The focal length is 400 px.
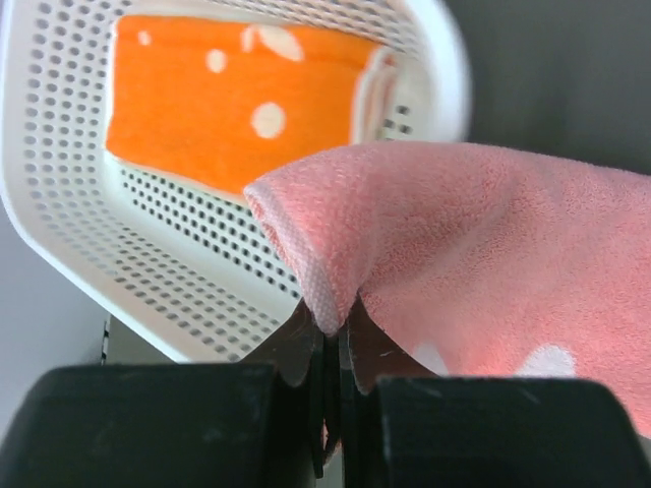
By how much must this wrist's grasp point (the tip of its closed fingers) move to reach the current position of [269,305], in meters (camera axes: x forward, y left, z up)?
(0.163, 0.044, -0.026)

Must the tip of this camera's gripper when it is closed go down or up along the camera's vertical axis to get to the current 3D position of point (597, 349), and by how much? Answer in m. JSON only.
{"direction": "down", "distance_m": 0.028}

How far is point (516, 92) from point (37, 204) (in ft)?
1.309

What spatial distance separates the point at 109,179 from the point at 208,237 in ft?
0.472

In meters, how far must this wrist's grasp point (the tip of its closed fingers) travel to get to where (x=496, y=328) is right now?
0.086

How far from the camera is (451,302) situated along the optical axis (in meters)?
0.167

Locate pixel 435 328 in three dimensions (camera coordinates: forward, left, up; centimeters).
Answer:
(16.5, -4.7, -3.4)

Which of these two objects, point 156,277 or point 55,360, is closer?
point 156,277

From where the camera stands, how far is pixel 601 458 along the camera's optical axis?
28 mm

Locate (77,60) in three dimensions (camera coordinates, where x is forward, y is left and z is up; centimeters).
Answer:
(35.7, 22.3, 17.2)

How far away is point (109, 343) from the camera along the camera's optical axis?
1.427ft

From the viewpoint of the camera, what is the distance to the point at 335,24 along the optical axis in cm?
23.4

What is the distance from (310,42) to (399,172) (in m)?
0.168

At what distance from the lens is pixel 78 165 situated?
0.389m

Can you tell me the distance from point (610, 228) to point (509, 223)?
0.180 ft

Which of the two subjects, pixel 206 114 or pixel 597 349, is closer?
pixel 597 349

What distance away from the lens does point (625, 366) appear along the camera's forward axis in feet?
0.584

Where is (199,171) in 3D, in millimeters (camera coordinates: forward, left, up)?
(326, 102, 64)

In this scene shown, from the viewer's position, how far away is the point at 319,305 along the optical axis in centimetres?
10.2

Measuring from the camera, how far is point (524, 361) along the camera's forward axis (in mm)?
186

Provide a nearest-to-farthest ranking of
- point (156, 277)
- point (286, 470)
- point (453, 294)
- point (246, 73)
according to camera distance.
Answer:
point (286, 470), point (453, 294), point (246, 73), point (156, 277)

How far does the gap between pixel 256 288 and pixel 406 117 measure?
173 mm

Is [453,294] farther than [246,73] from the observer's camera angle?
No

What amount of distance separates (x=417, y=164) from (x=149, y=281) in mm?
263

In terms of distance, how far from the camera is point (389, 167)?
124 millimetres

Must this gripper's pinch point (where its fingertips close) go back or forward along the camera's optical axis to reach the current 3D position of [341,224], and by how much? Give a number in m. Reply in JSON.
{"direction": "back", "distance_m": 0.042}

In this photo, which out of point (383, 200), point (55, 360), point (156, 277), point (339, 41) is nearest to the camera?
point (383, 200)
